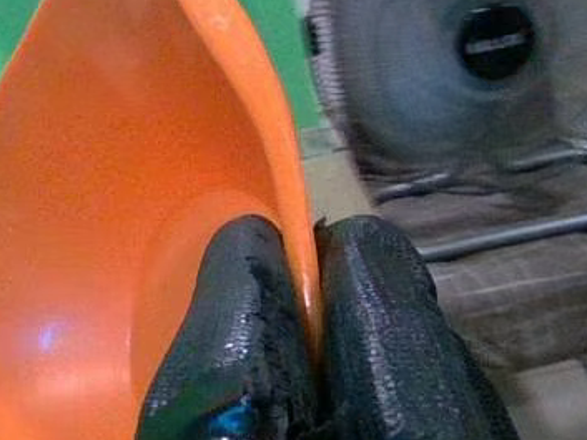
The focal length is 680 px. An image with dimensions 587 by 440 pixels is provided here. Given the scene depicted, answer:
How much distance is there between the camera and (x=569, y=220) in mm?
832

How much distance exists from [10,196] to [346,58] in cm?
72.2

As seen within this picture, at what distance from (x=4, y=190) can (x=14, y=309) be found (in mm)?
37

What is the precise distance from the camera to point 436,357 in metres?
0.067

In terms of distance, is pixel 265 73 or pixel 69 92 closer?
pixel 265 73

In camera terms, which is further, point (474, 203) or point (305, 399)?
point (474, 203)

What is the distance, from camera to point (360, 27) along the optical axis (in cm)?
85.5

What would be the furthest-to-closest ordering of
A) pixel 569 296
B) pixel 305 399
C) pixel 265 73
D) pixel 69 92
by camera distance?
1. pixel 569 296
2. pixel 69 92
3. pixel 265 73
4. pixel 305 399

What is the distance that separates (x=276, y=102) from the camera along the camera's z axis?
0.297 ft

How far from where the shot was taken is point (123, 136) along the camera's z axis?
16.9 centimetres

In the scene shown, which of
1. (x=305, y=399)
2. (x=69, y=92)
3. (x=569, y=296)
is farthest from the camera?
(x=569, y=296)

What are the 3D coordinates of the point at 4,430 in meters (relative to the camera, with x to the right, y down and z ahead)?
(-0.086, 0.063, 0.200)

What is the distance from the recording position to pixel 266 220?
90 mm

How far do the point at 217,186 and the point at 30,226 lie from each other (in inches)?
2.99

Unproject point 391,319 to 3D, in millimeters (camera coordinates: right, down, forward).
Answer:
(10, 10, 71)

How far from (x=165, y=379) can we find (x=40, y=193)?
14.2 centimetres

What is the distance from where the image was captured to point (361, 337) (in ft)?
0.226

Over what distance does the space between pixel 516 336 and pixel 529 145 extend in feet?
0.843

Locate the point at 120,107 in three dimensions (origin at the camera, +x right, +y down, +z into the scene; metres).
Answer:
(-0.042, -0.027, 0.161)

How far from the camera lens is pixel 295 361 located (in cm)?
6.8

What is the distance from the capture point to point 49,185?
0.191 m

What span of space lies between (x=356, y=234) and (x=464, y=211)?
86.4cm

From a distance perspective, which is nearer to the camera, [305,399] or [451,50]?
[305,399]
